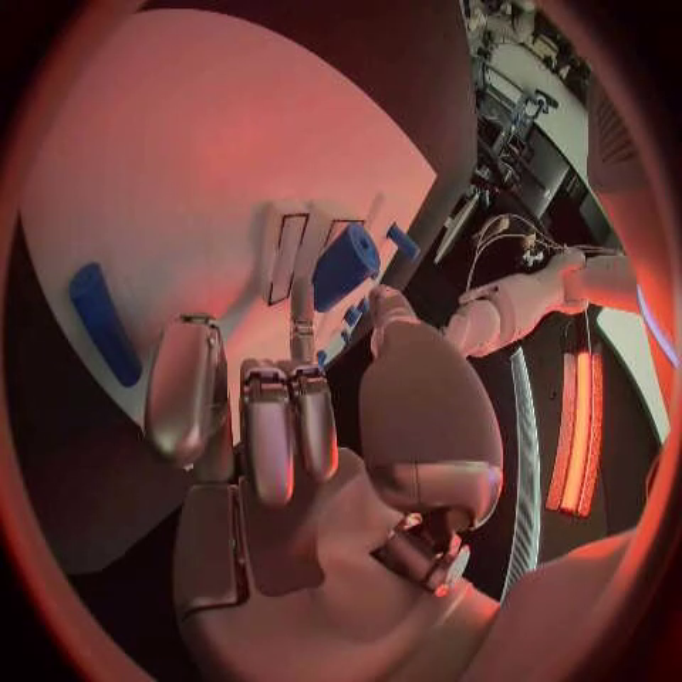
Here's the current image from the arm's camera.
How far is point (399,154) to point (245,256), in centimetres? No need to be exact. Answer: It's about 16 centimetres.
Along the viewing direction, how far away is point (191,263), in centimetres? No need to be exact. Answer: It's 8 centimetres away.
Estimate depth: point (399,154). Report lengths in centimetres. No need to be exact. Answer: Roughly 14 centimetres from the viewpoint.
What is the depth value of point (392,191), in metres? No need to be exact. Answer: Point (392,191) sits about 0.17 metres away.
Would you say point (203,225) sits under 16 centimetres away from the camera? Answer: Yes.
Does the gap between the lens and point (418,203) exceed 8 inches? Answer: Yes.
